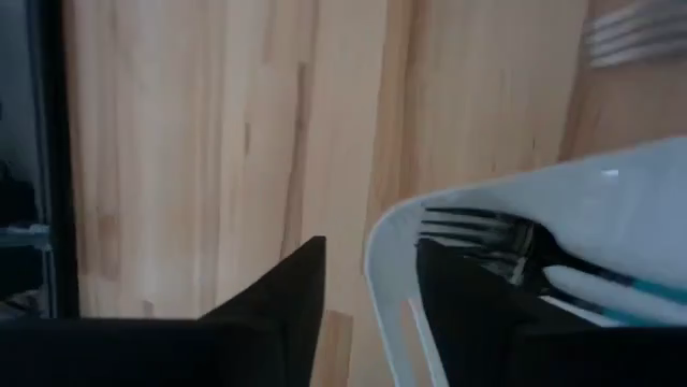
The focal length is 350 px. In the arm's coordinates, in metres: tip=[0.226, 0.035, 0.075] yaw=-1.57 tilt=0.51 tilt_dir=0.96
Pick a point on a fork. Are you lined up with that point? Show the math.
Fork: pixel (640, 32)
Spot straight below the gripper: (432, 222)
Offset right in the image ~ 0.087 m
Offset up in the image ~ 0.086 m
Image right, in the arm's axes = (cos(yaw), sin(yaw)) = (cos(-1.57), sin(-1.57)) = (0.001, -1.000)
Image up, in the arm's axes = (-sin(yaw), cos(yaw)) = (1.000, 0.001)
Move = offset right * image right + offset up * image up = 0.087 * (0.001, -1.000) + 0.086 * (1.000, 0.001) = (0.086, -0.087) m
New position = tip + move = (0.226, 0.035) + (0.086, -0.087) = (0.312, -0.052) m
Distance to move = sqrt(0.086**2 + (-0.087)**2) = 0.122 m
Lined up (within 0.02 m)? 0.122 >= 0.02, so no
